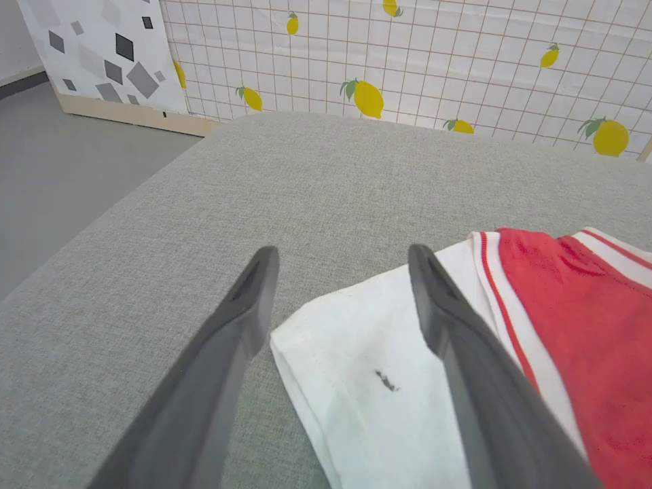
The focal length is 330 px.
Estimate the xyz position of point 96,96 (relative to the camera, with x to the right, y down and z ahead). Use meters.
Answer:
(-0.781, -0.505, 1.093)

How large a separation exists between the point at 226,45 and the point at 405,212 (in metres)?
0.853

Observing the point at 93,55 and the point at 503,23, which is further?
the point at 93,55

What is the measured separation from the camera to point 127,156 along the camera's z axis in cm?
99.9

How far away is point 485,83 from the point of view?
0.743 metres

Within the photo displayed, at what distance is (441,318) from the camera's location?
0.258ft

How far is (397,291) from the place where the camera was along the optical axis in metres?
0.194

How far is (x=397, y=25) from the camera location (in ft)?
2.349

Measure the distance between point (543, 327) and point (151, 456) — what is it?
0.182 meters

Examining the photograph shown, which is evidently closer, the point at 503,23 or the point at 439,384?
the point at 439,384

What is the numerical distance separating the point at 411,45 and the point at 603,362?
780 millimetres

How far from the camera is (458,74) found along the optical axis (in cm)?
74.7

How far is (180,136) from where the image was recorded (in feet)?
3.562

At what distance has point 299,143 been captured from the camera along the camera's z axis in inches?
13.25

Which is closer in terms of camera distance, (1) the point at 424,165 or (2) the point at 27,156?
(1) the point at 424,165

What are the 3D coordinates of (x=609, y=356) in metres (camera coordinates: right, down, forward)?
(0.137, 0.055, 0.155)

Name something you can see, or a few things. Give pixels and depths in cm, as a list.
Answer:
- lemon-print grid panel [473, 68]: 72.9 cm

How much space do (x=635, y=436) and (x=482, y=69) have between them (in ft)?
2.623
